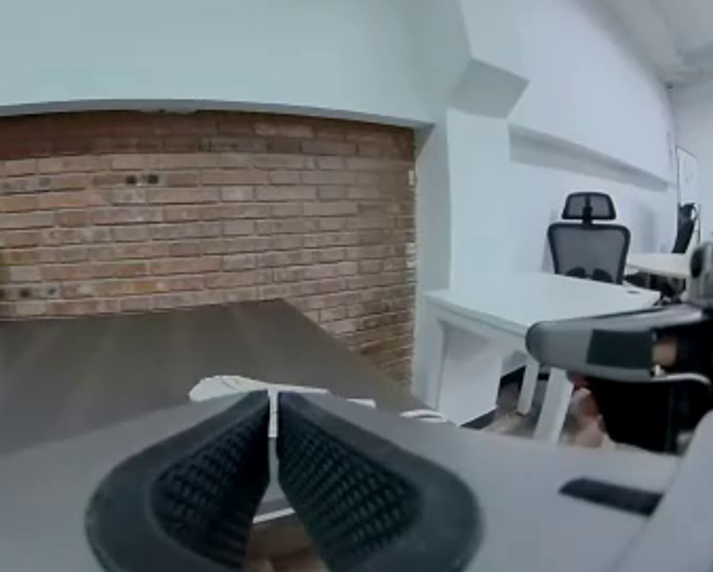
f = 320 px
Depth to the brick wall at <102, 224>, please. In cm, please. roughly 77.6 centimeters
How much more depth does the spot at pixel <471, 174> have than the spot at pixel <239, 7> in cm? roughly 56.7 centimeters
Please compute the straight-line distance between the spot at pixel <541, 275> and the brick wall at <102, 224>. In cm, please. roughly 189.0 centimeters
